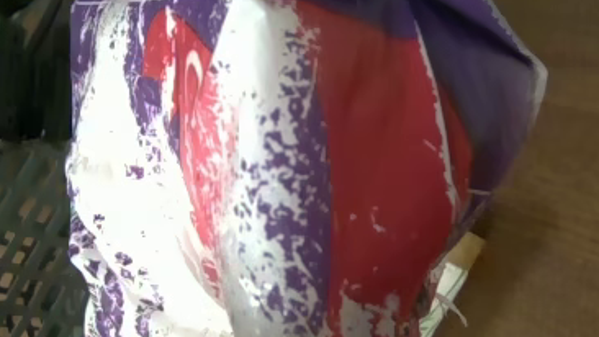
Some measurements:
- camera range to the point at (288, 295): 7 cm.
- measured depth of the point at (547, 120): 40 cm.
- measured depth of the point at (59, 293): 51 cm.
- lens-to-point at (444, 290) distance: 40 cm.
